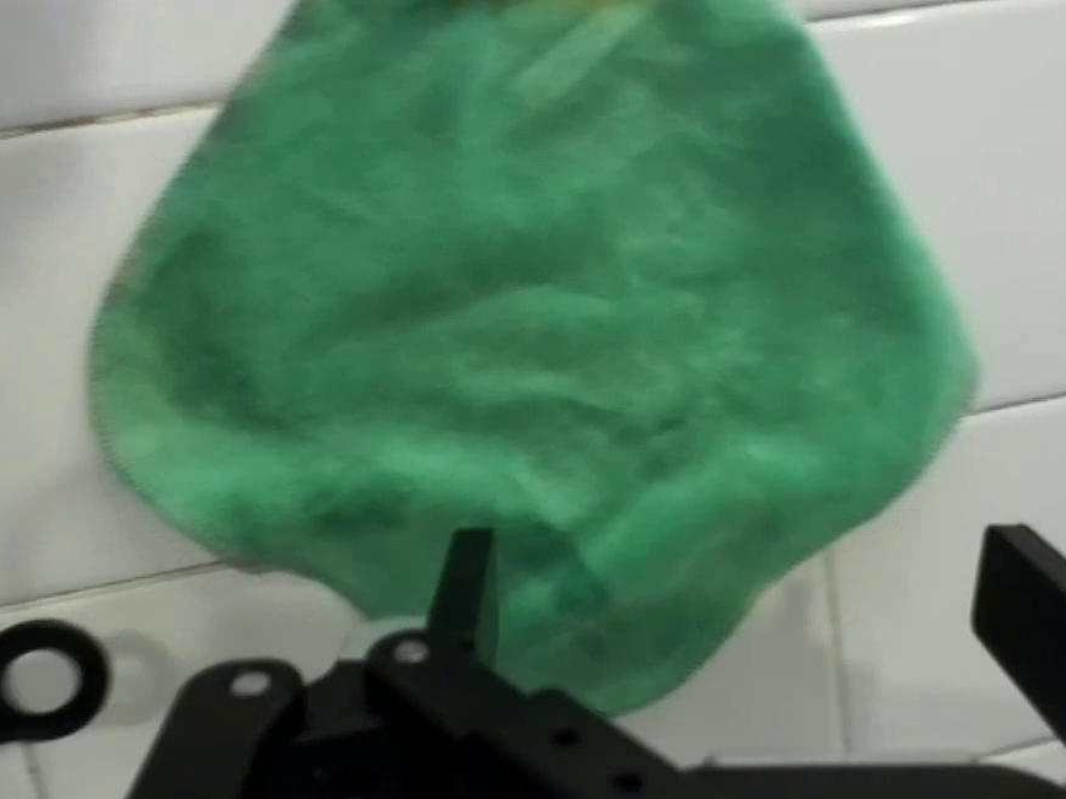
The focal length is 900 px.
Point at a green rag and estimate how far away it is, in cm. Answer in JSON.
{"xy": [543, 344], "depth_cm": 24.1}
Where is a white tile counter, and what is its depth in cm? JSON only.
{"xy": [1010, 184], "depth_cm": 25.1}
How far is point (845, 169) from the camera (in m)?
0.234
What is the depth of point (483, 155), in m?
0.230
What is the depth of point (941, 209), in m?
0.250
